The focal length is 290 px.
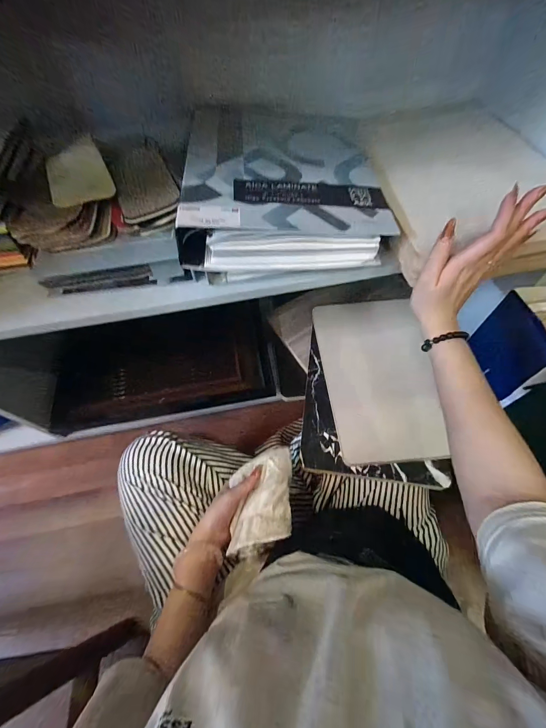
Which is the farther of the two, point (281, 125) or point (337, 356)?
point (337, 356)

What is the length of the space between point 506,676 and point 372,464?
33.9cm

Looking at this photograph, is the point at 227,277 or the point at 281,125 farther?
the point at 281,125

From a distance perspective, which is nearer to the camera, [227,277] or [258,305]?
[227,277]

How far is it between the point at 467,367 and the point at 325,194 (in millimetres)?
273

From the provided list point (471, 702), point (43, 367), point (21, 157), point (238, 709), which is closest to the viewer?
point (471, 702)

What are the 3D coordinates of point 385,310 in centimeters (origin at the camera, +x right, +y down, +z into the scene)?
(23.6, -11.4, 61.8)

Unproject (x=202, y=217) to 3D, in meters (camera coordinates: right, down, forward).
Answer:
(-0.079, -0.164, 0.330)

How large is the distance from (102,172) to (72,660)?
26.79 inches

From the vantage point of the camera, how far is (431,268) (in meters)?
0.340

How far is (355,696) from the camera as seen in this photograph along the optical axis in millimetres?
174

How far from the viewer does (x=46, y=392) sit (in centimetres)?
59.2

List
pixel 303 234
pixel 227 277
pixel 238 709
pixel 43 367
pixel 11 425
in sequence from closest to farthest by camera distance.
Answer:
pixel 238 709
pixel 303 234
pixel 227 277
pixel 43 367
pixel 11 425

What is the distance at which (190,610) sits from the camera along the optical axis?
36.8 cm

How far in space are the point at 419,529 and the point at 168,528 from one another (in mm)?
388

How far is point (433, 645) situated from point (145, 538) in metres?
0.397

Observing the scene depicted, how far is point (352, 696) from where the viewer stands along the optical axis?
0.573 feet

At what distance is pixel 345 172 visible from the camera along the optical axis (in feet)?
1.319

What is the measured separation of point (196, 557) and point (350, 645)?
0.265 metres

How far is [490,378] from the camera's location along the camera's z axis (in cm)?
56.4

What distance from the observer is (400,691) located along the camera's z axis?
0.170 metres

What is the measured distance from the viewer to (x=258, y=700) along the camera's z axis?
0.181m

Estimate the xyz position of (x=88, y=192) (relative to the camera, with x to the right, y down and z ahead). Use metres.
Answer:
(-0.251, -0.234, 0.399)
